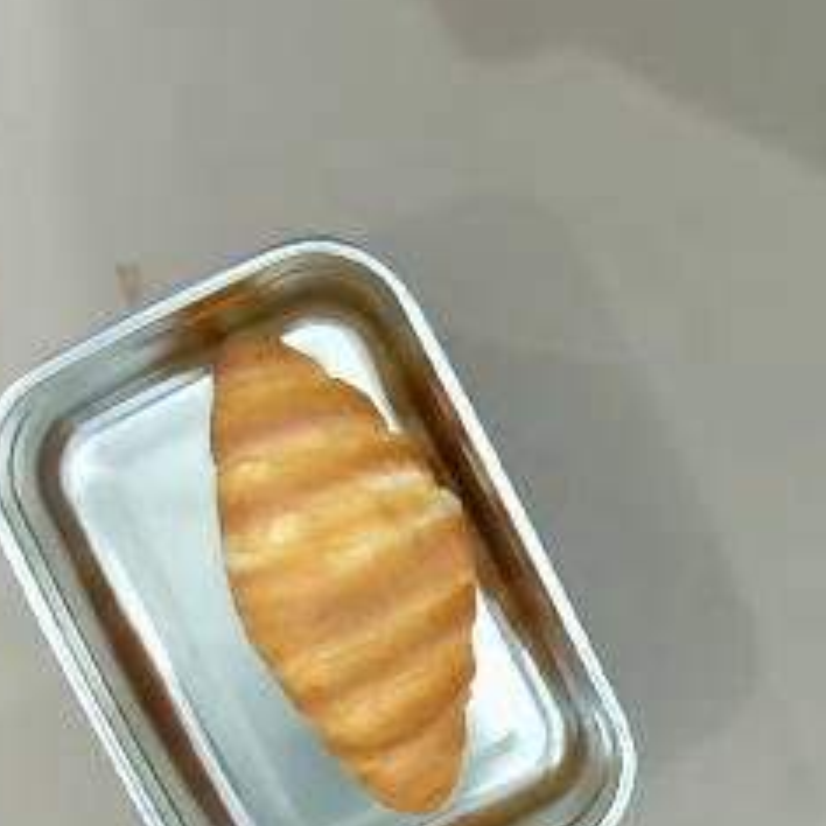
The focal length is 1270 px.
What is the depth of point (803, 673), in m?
0.401
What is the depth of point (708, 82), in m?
0.390
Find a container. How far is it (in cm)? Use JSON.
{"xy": [99, 442], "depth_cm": 37.0}
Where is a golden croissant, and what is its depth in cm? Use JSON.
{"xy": [348, 547], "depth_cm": 33.8}
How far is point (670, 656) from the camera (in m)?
0.396
